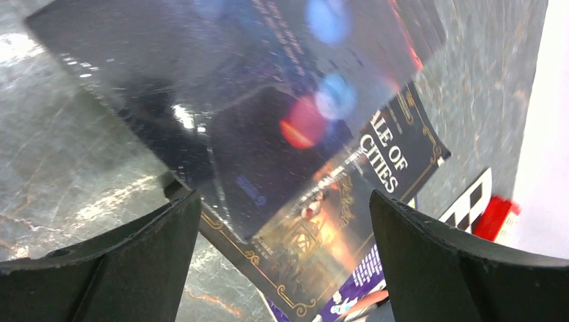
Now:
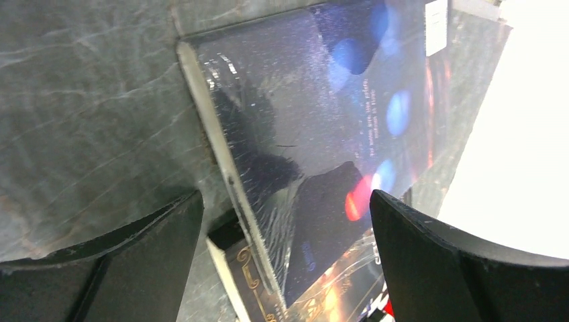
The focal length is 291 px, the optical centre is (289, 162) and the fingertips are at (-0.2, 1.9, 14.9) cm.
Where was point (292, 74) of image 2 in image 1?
[145, 18]
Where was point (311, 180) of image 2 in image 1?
[219, 116]
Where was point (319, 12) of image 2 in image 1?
out of view
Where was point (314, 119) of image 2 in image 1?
[195, 55]
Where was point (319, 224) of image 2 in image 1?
[251, 158]
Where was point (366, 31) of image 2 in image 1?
out of view
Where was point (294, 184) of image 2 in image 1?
[197, 124]
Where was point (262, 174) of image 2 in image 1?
[153, 121]
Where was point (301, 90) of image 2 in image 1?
[164, 31]
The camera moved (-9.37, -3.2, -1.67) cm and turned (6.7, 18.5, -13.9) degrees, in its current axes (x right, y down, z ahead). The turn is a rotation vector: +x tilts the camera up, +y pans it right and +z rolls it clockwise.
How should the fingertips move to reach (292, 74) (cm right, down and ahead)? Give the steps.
In image 1: (145, 18)
Lens distortion: small
With the camera's turn undone = (145, 18) rotated by (-6.7, -18.5, 13.9) degrees = (63, -15)
Parallax in x = 63 - 292 = -229 px
Pixels from centre = 63 - 289 = -226 px
Depth = (focal length * move right - pixels from centre * move ahead) / parallax = (291 * (-9.37) - (-226) * (-1.67)) / (-229) = (-2726.67 - 377.42) / (-229) = -3104.09 / (-229) = 13.6 cm
Right of the camera = (x - centre x) * depth / focal length = (292 - 289) * 13.6 / 291 = 0.1 cm
Down from the camera = (y - centre y) * depth / focal length = (74 - 162) * 13.6 / 291 = -4.1 cm
From the fingertips = (right, down, depth) - fingertips = (0.1, -4.1, 13.6) - (-0.2, 1.9, 14.9) = (0.3, -6.0, -1.3) cm
Would the fingertips close on that exact spot? no
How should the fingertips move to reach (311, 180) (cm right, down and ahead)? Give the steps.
In image 1: (219, 116)
Lens distortion: small
With the camera's turn undone = (219, 116) rotated by (-6.7, -18.5, 13.9) degrees = (122, 117)
Parallax in x = 122 - 311 = -189 px
Pixels from centre = 122 - 289 = -167 px
Depth = (focal length * move right - pixels from centre * move ahead) / parallax = (291 * (-9.37) - (-167) * (-1.67)) / (-189) = (-2726.67 - 278.89) / (-189) = -3005.56 / (-189) = 15.9 cm
Right of the camera = (x - centre x) * depth / focal length = (311 - 289) * 15.9 / 291 = 1.2 cm
Down from the camera = (y - centre y) * depth / focal length = (180 - 162) * 15.9 / 291 = 1.0 cm
From the fingertips = (right, down, depth) - fingertips = (1.2, 1.0, 15.9) - (-0.2, 1.9, 14.9) = (1.4, -0.9, 1.0) cm
Would the fingertips close on that exact spot? maybe
